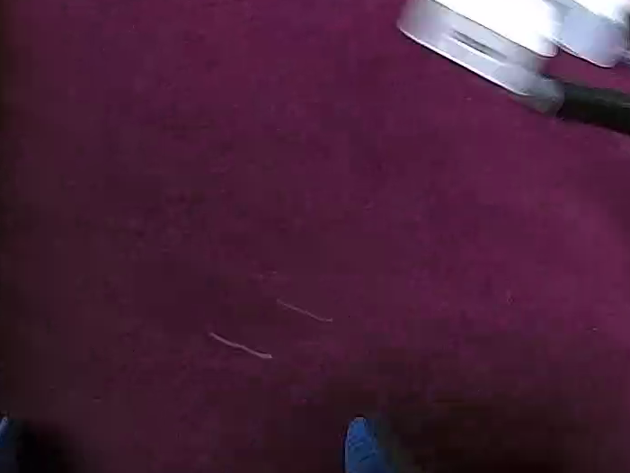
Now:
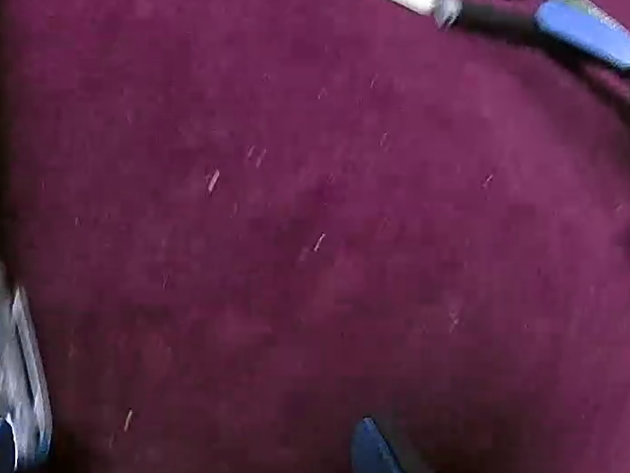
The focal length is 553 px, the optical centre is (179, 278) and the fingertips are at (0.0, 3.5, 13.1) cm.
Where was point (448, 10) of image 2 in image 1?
[548, 96]
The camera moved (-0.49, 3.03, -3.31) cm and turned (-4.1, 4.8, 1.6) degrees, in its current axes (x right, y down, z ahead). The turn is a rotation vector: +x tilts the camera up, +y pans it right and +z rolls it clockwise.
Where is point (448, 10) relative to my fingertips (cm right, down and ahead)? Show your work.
Match in image 1: (548, 96)
Lens distortion: too large to triangulate
Depth ≈ 20.9 cm
Right of the camera ≈ 12.3 cm
Down from the camera ≈ -12.2 cm
Offset = (right, down, depth) − fingertips = (12.3, -12.2, 20.9) − (0.0, 3.5, 13.1) = (12.3, -15.7, 7.8) cm
Between the fingers? no
